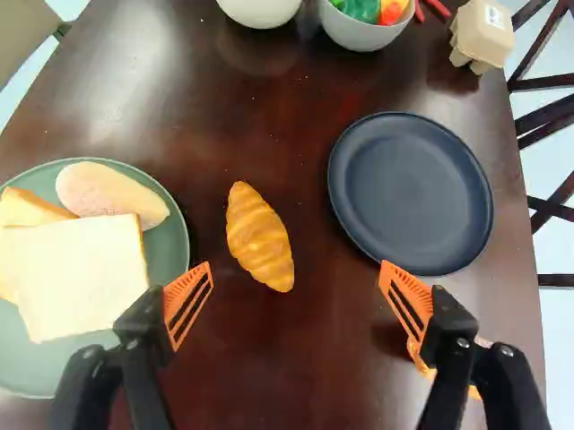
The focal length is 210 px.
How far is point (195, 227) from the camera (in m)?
0.27
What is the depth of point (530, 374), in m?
0.09
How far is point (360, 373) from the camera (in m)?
0.25
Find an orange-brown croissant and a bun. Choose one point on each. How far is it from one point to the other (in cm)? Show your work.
Orange-brown croissant: pixel (258, 236), depth ≈ 23.2 cm
Bun: pixel (110, 193), depth ≈ 20.8 cm
Gap in the image plane ≈ 14.9 cm
Depth gap = 23.2 - 20.8 = 2.4 cm
Total distance = √(gap in the image plane² + depth gap²) = √(14.9² + 2.4²) = 15.1 cm
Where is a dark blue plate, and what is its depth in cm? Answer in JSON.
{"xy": [410, 192], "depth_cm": 32.1}
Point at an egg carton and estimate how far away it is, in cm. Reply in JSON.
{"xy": [482, 37], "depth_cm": 35.9}
